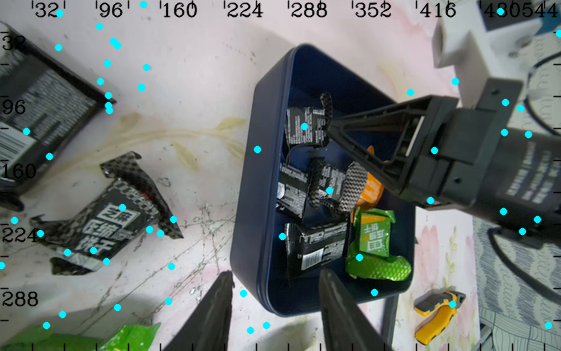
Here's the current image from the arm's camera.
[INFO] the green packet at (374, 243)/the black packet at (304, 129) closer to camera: The black packet.
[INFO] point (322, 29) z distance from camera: 24.7 centimeters.
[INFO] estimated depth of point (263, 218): 12.9 centimeters.
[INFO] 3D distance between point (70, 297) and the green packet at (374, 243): 25.8 centimeters.
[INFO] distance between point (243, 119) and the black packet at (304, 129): 5.7 centimeters.
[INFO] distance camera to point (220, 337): 7.8 centimeters.
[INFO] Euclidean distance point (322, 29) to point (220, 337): 29.6 centimeters.
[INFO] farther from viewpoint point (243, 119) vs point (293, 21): Point (293, 21).
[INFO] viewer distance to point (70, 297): 11.7 centimeters.
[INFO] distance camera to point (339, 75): 18.1 centimeters.
